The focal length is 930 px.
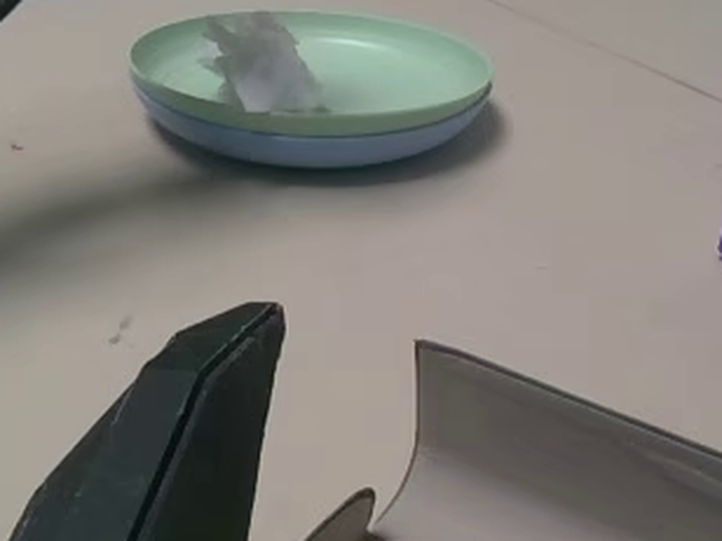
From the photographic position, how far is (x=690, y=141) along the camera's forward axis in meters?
0.500

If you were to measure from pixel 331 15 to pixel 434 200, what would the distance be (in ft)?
0.681

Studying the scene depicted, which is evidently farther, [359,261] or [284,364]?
[359,261]

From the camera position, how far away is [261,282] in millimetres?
362

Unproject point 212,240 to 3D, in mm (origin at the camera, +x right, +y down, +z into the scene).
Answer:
(-60, -13, 387)

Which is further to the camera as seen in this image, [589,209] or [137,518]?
[589,209]

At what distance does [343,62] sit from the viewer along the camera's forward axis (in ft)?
1.825

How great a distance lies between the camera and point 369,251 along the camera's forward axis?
387 mm

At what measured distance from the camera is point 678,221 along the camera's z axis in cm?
42.2

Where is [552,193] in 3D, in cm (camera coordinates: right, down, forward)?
(9.2, -3.8, 44.0)

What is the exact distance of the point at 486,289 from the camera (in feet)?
1.200

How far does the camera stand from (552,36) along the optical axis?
64.8 centimetres

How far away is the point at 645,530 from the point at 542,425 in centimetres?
4.0

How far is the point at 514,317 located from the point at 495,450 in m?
0.099

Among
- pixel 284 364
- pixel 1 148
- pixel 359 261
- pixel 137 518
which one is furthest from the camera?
pixel 1 148

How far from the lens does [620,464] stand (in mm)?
237

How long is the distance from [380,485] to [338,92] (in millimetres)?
294

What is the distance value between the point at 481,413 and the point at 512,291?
118mm

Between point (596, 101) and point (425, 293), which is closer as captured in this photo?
point (425, 293)

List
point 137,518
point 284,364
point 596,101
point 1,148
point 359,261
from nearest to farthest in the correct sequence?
point 137,518
point 284,364
point 359,261
point 1,148
point 596,101

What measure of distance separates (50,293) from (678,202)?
0.283 m

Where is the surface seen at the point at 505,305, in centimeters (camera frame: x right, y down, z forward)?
(5.6, 1.3, 35.6)

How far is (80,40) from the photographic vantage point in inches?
22.91
